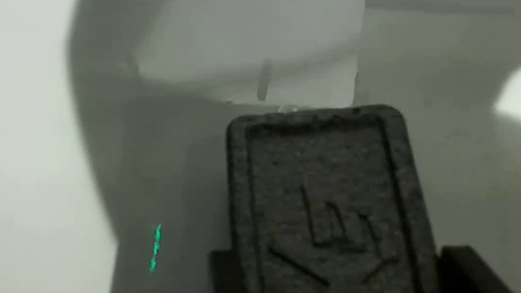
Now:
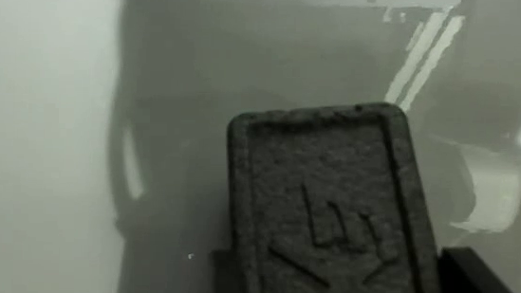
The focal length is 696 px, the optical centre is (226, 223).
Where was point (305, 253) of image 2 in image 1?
moved
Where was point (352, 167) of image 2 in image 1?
moved
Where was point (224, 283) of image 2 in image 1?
on the gripper
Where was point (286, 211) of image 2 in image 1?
moved
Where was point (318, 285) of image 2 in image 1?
moved
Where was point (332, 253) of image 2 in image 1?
moved
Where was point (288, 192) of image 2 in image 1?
moved
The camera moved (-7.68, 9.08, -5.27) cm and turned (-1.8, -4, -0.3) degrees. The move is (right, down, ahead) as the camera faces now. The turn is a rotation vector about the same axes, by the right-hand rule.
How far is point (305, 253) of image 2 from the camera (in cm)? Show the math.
Match in image 1: it moved, so can't triangulate
Depth ≈ 16.3 cm
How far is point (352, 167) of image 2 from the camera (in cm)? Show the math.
Match in image 1: it moved, so can't triangulate
Depth ≈ 17.6 cm
